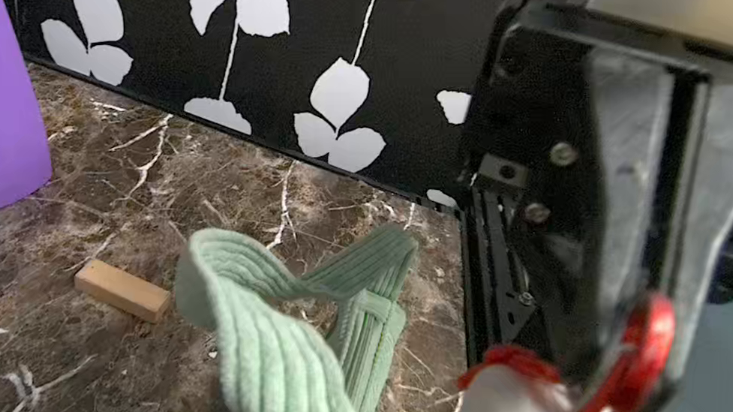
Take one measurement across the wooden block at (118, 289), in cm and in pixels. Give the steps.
Actual size ≈ 7.9 cm
Opposite edges: (79, 271), (165, 310)
Size in the image = √((165 - 79)² + (310 - 271)²) = 94 px
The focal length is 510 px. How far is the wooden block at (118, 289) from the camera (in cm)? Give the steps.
Depth = focal length · actual size / size in the image = 510 · 7.9 / 94 = 42.9 cm
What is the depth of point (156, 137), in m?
0.627
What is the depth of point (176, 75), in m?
0.753
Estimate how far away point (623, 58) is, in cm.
12.3
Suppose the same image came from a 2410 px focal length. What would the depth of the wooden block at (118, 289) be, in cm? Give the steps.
Depth = focal length · actual size / size in the image = 2410 · 7.9 / 94 = 202.5 cm
